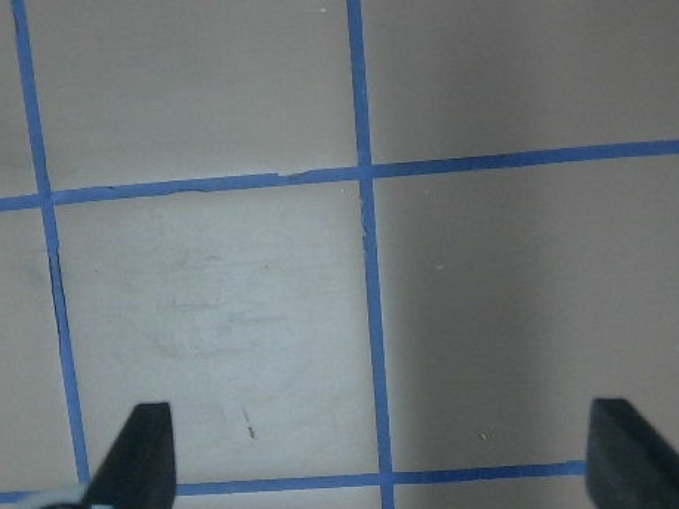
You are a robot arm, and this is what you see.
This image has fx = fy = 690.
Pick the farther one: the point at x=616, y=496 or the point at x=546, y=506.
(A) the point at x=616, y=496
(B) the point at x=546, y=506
(B)
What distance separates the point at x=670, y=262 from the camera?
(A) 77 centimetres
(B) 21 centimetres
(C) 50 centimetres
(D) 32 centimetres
(C)
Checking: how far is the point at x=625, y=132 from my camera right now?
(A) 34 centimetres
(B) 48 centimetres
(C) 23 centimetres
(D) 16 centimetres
(B)
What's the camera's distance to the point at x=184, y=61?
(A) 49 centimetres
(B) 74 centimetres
(A)
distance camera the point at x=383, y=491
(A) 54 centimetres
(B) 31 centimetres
(A)
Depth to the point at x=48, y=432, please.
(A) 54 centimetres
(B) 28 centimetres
(A)
